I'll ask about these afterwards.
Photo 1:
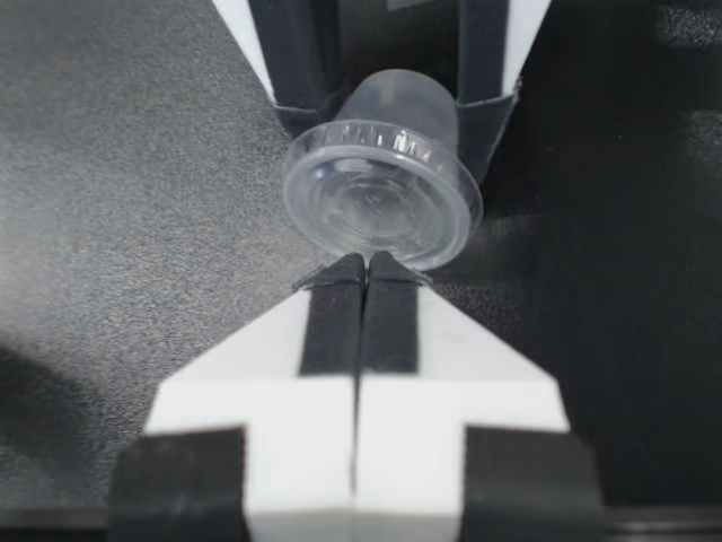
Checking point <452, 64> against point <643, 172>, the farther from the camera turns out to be point <452, 64>.
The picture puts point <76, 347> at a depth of 21 cm.
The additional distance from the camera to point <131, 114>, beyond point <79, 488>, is 3 cm.
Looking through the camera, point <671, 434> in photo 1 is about 15 cm away.
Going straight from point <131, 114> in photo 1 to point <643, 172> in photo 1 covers 15 cm.
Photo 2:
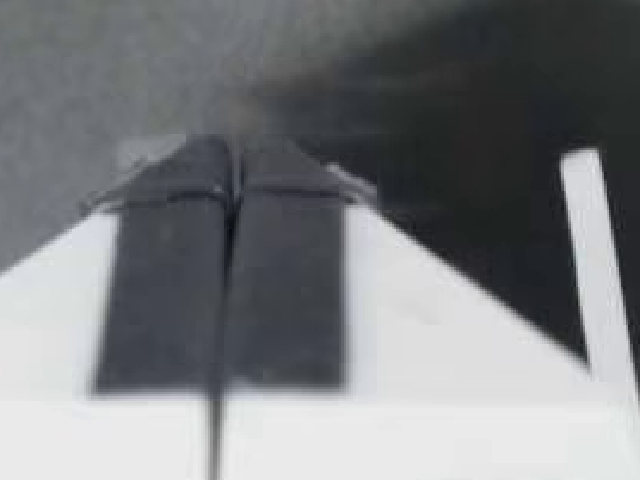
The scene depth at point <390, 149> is 39 cm.
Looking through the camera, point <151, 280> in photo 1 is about 21 cm away.
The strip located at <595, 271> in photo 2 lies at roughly 36 cm from the camera.
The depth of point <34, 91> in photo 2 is 42 cm.
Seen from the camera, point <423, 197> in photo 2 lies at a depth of 38 cm.
